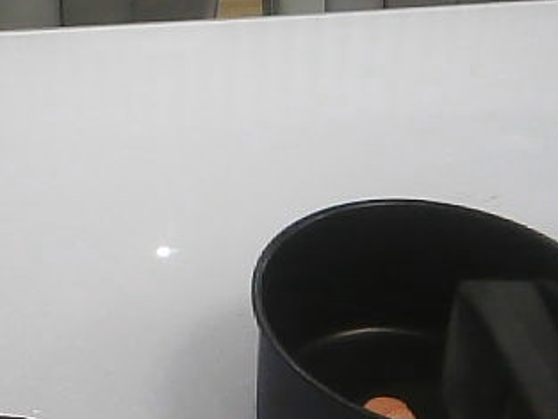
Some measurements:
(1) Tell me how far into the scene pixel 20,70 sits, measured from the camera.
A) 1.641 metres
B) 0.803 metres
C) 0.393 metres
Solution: B
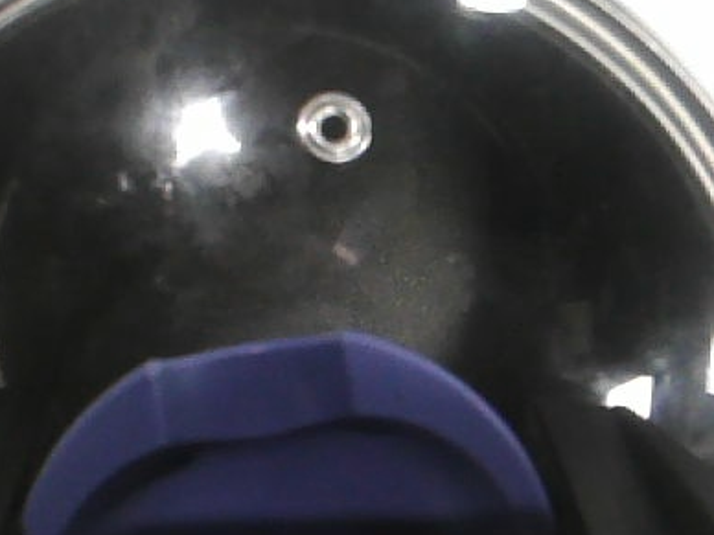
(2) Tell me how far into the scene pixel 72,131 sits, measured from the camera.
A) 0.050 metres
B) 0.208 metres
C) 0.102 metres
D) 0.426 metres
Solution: B
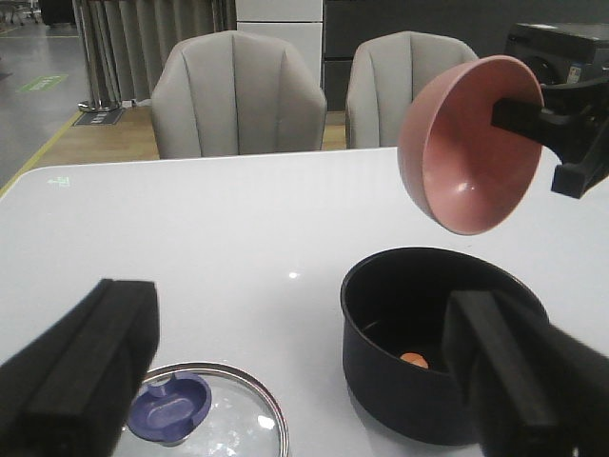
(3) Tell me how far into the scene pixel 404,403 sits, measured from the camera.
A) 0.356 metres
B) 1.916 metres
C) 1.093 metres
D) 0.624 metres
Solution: A
